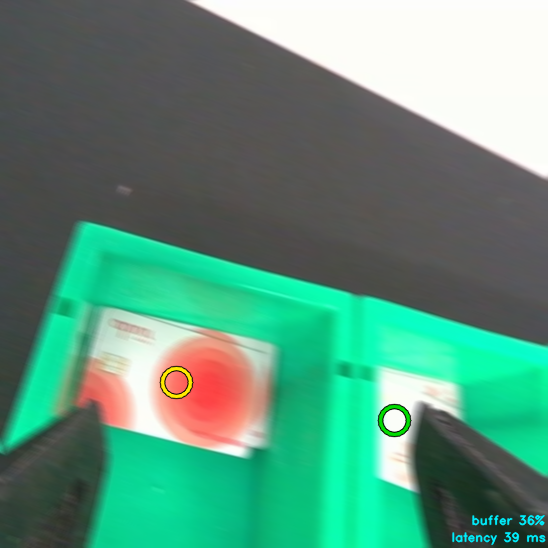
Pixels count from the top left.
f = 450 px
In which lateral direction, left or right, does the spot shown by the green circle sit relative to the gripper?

Right.

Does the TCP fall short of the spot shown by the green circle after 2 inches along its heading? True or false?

True.

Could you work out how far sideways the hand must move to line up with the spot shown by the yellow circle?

Left 1.6 inches.

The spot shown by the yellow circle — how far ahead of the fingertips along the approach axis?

4.1 inches.

